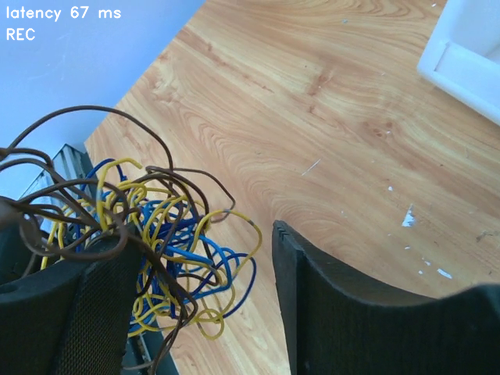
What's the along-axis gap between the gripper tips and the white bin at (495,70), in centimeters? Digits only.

10.7

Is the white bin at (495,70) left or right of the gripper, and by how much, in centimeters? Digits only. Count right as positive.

17.5

